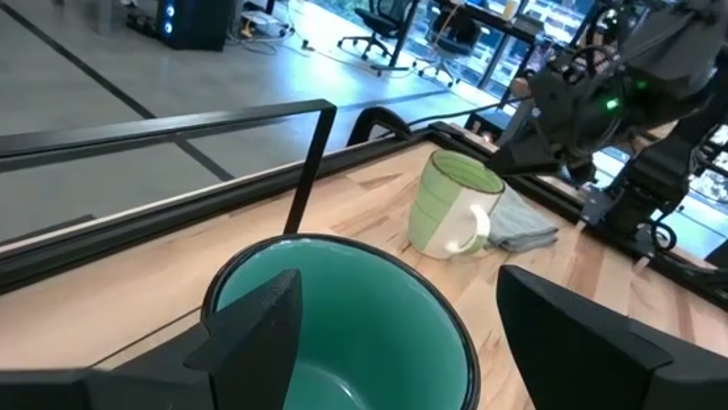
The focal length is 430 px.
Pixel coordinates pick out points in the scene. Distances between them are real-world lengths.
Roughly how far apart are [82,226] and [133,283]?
2.65 inches

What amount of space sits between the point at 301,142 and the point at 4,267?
7.784 ft

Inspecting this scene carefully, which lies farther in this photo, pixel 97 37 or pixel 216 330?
pixel 97 37

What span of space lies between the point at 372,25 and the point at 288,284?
4949 millimetres

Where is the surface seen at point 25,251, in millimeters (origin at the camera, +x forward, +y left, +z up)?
(298, 242, -33)

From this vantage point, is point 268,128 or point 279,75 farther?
point 279,75

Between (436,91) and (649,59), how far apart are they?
4.300 meters

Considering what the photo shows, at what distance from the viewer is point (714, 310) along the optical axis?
25.21 inches

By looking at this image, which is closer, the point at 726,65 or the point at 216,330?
the point at 216,330

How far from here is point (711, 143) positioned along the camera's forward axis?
613mm

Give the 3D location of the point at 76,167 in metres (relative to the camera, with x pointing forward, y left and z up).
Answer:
(1.708, 1.169, 0.152)

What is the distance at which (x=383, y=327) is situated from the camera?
218 millimetres

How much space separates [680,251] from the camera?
740 millimetres

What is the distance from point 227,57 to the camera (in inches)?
132.73

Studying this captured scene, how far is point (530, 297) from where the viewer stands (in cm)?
8.8

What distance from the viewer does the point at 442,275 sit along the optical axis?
1.556 ft

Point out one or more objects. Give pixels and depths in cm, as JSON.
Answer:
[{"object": "teal mug", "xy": [355, 326], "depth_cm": 22.5}]

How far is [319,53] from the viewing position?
439.4cm
